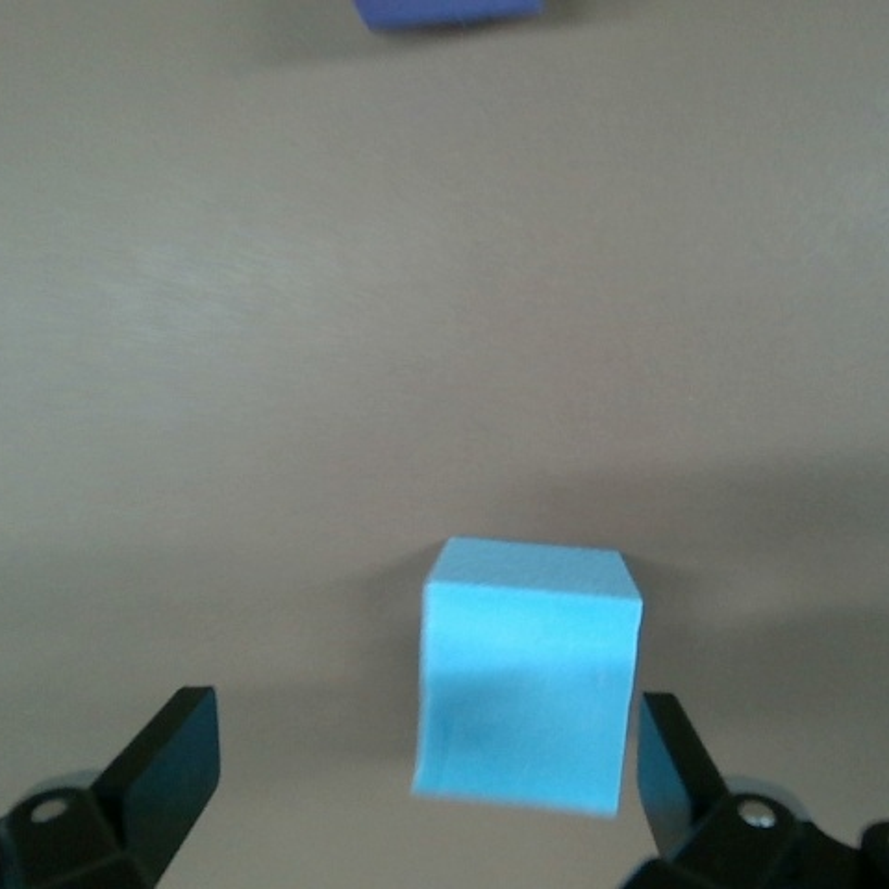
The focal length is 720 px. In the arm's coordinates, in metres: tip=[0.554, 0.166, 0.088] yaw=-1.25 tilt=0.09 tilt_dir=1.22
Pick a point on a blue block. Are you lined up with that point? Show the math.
Blue block: at (528, 678)
Going straight down, the gripper lands at: (449, 663)
Gap right in the image: about 0.021 m
Gap up in the image: about -0.004 m
Image right, in the arm's axes = (cos(yaw), sin(yaw)) = (cos(-1.25), sin(-1.25)) = (0.315, -0.949)
Image up, in the arm's axes = (-sin(yaw), cos(yaw)) = (0.949, 0.315)
Move = gap right * image right + gap up * image up = 0.021 * (0.315, -0.949) + (-0.004) * (0.949, 0.315) = (0.003, -0.021) m
Target = tip + move = (0.554, 0.166) + (0.003, -0.021) = (0.557, 0.145) m
Distance to move = sqrt(0.003^2 + (-0.021)^2) = 0.021 m
Lined up (within 0.02 m)? 0.021 >= 0.02, so no
